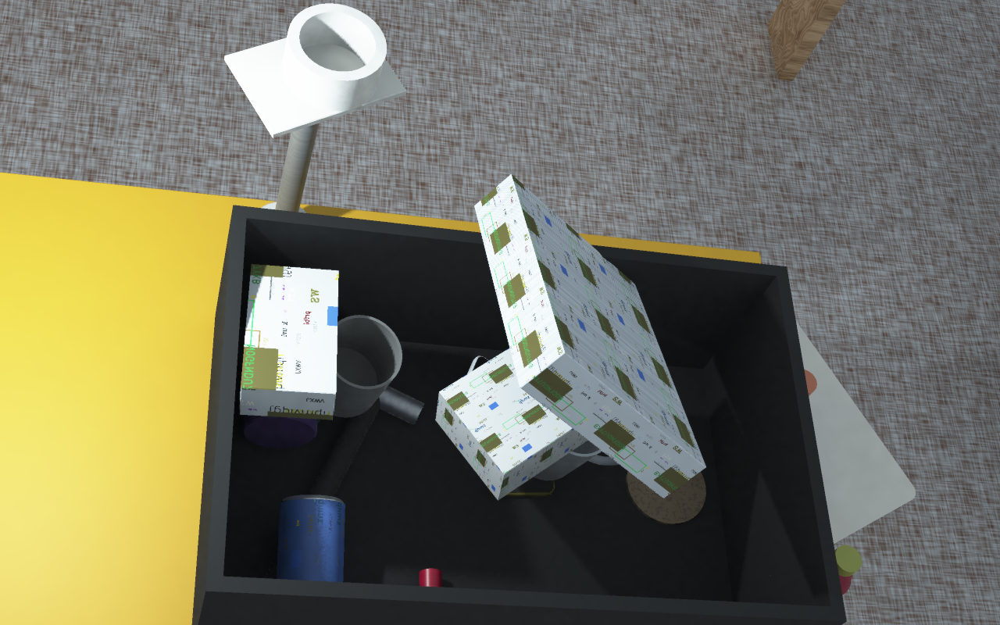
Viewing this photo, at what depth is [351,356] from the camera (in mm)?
1495

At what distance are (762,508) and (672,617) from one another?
9.70 inches

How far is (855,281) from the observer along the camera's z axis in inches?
112.06

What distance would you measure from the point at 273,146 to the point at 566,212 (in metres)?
0.580

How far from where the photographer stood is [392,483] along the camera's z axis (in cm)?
152.1

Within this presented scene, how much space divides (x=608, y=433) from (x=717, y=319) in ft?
1.340

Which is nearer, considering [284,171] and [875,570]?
[284,171]

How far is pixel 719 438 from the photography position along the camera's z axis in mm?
1632

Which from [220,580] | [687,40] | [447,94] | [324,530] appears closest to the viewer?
[220,580]

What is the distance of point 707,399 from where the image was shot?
1.680 metres

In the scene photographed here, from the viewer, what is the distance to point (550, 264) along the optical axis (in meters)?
1.306

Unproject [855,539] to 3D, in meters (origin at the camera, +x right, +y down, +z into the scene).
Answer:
(0.646, 0.412, 2.537)

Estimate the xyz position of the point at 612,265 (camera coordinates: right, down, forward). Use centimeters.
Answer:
(11.9, -5.0, 148.5)

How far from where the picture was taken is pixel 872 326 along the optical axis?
2798 mm

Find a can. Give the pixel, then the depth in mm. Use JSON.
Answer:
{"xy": [311, 538], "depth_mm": 1380}

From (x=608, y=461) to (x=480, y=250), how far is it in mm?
279

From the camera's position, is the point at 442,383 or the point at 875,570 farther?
the point at 875,570

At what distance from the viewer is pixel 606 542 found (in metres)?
1.551
